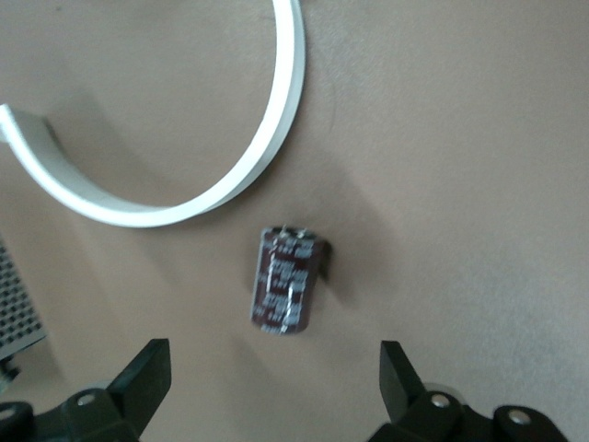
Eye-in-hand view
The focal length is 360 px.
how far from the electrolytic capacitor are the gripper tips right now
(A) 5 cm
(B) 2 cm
(A) 5 cm
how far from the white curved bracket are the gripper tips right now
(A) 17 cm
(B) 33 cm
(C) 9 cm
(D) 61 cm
(A) 17 cm
